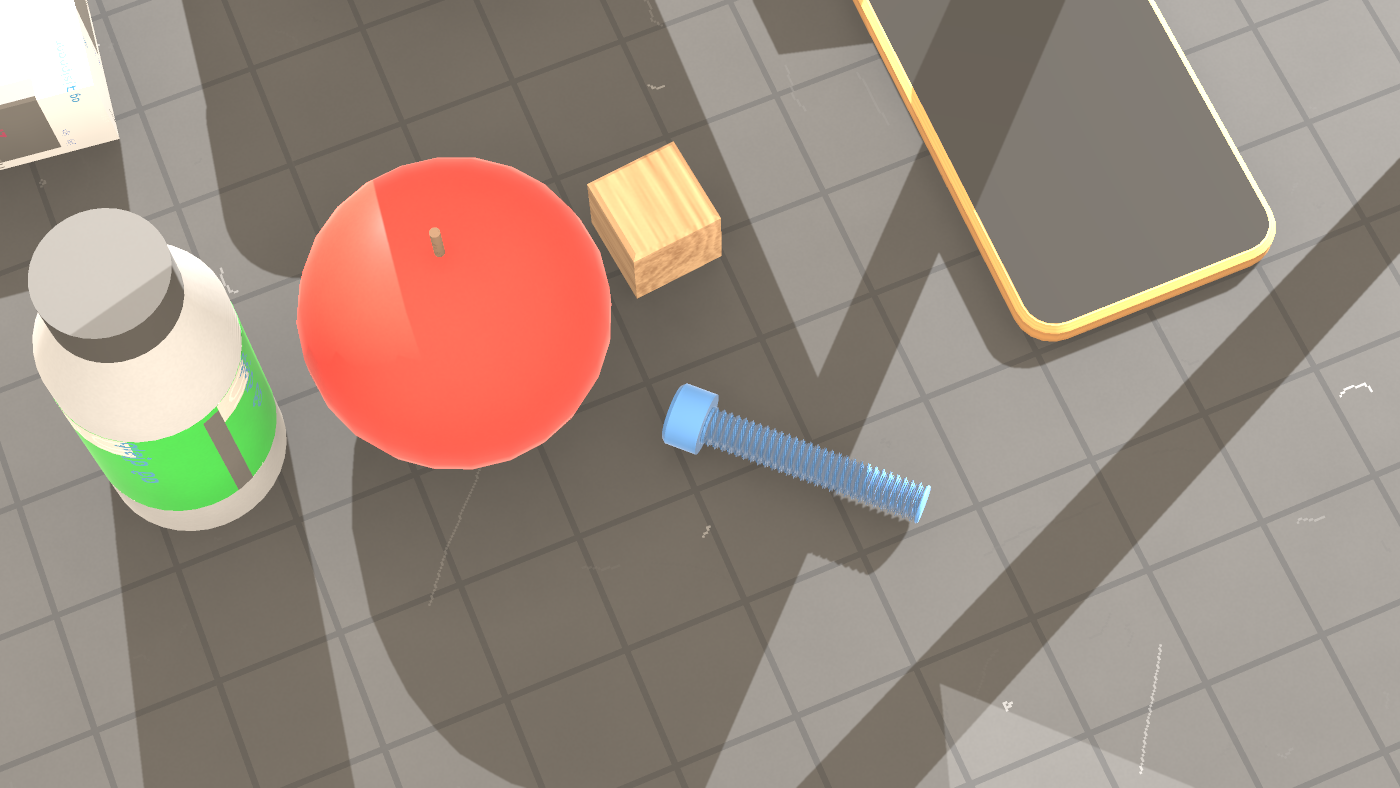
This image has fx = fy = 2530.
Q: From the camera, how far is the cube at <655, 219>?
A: 24.3 inches.
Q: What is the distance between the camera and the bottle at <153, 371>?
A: 21.2 inches.
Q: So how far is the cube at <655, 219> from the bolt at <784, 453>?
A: 2.6 inches.
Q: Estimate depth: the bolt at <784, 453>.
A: 23.9 inches.
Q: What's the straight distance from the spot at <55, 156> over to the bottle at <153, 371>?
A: 5.3 inches.
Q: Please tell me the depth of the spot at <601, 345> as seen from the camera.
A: 23.2 inches.
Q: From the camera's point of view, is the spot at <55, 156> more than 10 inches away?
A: Yes.
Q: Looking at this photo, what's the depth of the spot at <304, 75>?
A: 26.0 inches.
